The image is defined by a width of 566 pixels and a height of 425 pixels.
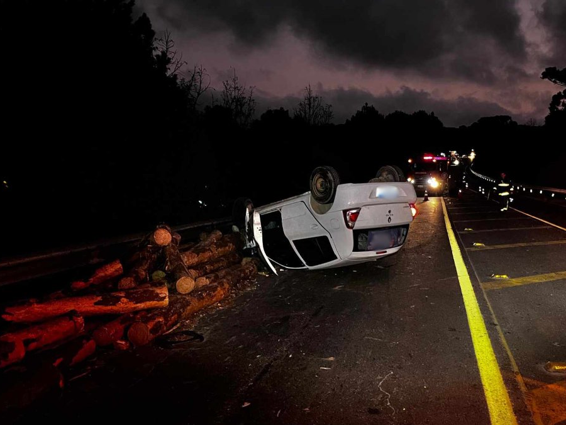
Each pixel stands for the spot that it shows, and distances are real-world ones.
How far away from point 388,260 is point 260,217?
2736mm

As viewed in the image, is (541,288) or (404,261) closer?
(541,288)

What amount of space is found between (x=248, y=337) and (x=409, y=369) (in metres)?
1.82

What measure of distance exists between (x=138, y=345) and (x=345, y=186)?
3395 mm

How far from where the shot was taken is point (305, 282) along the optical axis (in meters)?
6.77

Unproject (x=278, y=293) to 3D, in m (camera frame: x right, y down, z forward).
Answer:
(-0.05, 1.24, 6.26)

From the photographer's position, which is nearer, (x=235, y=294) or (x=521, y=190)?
(x=235, y=294)

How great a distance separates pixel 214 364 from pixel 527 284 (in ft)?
15.9

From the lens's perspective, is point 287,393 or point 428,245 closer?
point 287,393

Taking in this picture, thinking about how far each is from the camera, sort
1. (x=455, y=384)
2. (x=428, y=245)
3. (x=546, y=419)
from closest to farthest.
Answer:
(x=546, y=419) → (x=455, y=384) → (x=428, y=245)

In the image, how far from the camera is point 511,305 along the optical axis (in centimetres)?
499

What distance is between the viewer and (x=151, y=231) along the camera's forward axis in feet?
21.7

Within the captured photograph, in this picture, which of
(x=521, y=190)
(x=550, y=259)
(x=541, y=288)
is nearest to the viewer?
(x=541, y=288)

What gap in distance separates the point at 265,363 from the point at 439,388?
1.57 metres

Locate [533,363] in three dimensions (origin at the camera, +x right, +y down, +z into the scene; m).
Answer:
(2.23, 1.35, 3.44)

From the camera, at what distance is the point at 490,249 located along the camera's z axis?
887cm

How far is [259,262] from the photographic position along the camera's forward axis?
7.82m

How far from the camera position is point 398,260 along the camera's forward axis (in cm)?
790

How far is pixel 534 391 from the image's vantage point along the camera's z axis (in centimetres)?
300

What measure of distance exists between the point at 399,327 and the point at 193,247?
3994 millimetres

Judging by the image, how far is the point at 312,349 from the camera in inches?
160

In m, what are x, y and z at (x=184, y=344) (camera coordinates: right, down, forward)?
(-1.05, 1.42, 4.50)

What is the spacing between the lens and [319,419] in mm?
2877
